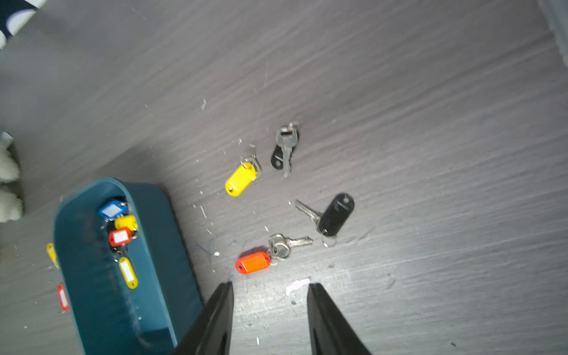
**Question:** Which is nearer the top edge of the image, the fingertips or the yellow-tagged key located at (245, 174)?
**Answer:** The yellow-tagged key located at (245, 174) is closer to the top edge than the fingertips.

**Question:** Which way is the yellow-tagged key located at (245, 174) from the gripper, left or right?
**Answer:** Left, I think.

